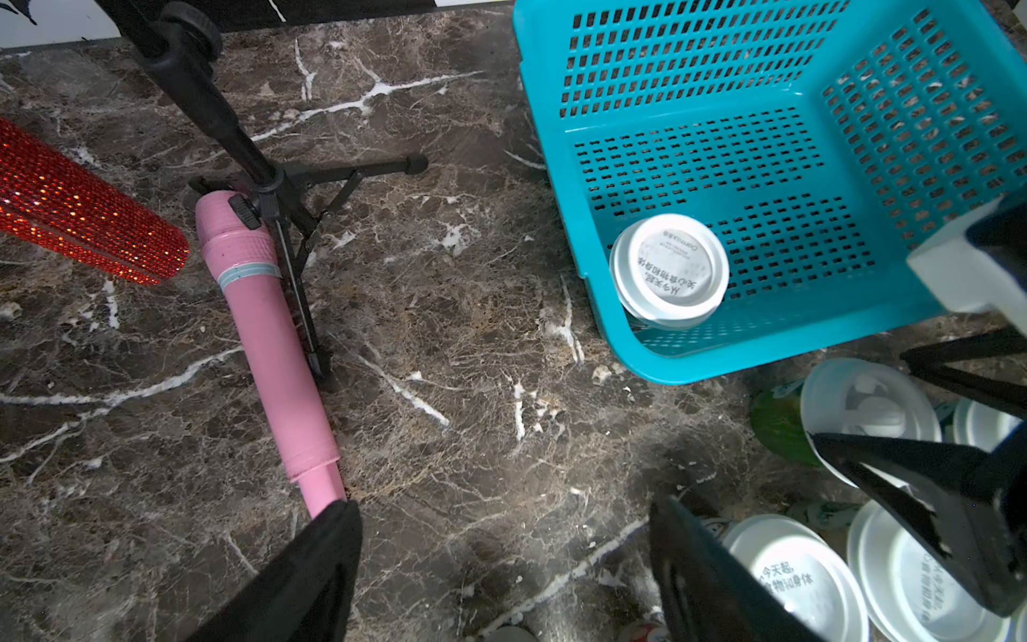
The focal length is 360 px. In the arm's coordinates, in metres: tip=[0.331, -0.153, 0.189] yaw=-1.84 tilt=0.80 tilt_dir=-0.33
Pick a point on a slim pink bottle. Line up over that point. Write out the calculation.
Slim pink bottle: at (268, 333)
Where the gripper would land: (488, 468)
Error right in the picture ≈ -0.150 m
Error up in the picture ≈ 0.082 m
Picture right, in the arm's axes = (cos(yaw), sin(yaw)) = (cos(-1.84), sin(-1.84)) = (-0.266, -0.964)
Picture up, in the arm's axes = (-sin(yaw), cos(yaw)) = (0.964, -0.266)
Move = error right × picture right + error up × picture up = -0.150 × (-0.266, -0.964) + 0.082 × (0.964, -0.266) = (0.119, 0.123) m
Goal = tip + move = (0.331, -0.153) + (0.119, 0.123) = (0.450, -0.030) m
Length of the move = √(0.119² + 0.123²) = 0.171 m
Lined up before moving (within 0.02 m)? 0.171 ≥ 0.02, so no
